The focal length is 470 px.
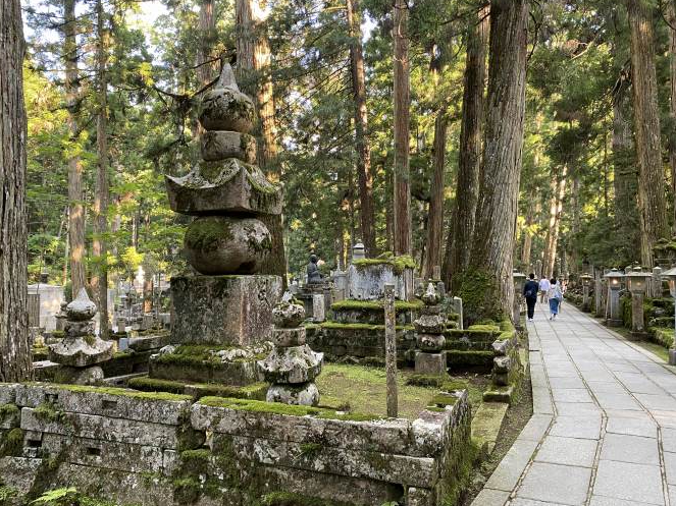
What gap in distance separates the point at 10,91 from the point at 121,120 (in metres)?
12.3

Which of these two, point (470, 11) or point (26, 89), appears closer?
point (470, 11)

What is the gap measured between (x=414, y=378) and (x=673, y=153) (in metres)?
14.5

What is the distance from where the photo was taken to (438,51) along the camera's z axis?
15.6 meters

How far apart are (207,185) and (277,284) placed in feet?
4.44

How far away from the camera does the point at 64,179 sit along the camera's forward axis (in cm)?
1607

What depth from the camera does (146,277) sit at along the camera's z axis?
24457 millimetres

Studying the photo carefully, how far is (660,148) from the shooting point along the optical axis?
14.2m

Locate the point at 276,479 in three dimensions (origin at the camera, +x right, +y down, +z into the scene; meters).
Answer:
(-0.37, 1.38, 2.88)

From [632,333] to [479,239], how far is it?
6.44m

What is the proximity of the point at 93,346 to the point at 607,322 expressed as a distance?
52.7ft

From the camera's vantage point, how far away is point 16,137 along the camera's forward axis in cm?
451

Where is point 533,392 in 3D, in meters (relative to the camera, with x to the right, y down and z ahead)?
(2.84, 2.03, 6.90)

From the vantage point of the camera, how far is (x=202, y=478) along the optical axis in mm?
3034

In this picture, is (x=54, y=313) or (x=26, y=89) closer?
(x=26, y=89)

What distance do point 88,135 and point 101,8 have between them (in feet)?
12.2

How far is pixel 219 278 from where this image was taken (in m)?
4.88

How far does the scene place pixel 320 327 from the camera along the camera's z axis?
30.6 feet

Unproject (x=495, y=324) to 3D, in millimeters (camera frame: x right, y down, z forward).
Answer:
(3000, 1365, 9089)

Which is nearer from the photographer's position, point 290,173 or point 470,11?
point 470,11

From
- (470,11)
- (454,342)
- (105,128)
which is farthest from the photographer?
(105,128)

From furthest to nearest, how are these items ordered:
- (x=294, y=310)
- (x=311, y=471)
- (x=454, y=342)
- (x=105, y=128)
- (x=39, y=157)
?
1. (x=39, y=157)
2. (x=105, y=128)
3. (x=454, y=342)
4. (x=294, y=310)
5. (x=311, y=471)

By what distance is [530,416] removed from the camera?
5774 mm
